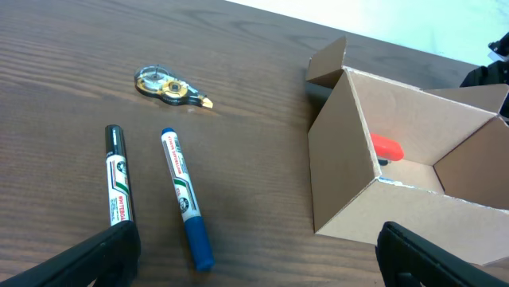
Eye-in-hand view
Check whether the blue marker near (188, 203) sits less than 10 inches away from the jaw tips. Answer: yes
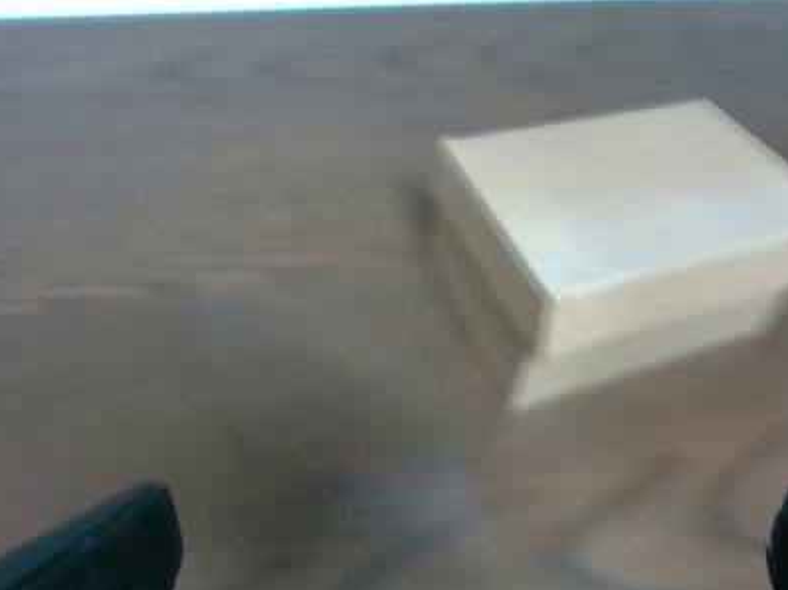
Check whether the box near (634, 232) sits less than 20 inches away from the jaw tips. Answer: yes
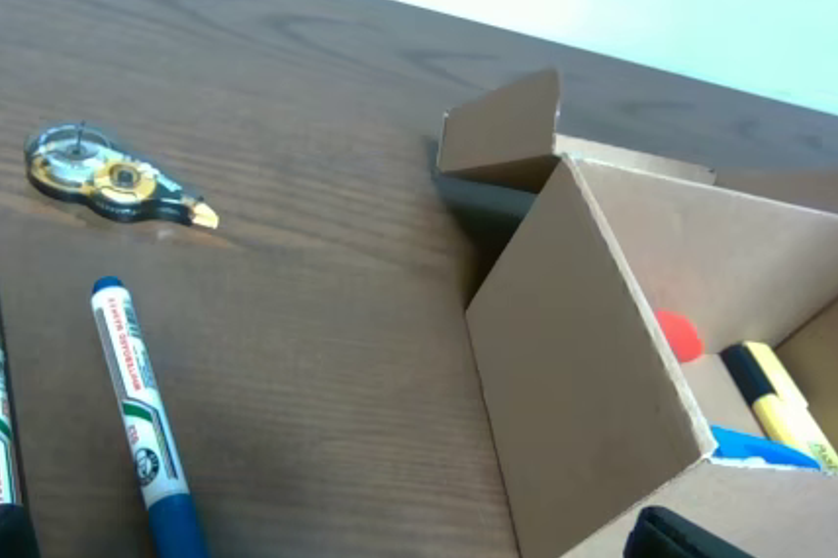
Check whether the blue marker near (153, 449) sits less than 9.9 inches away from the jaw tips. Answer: yes
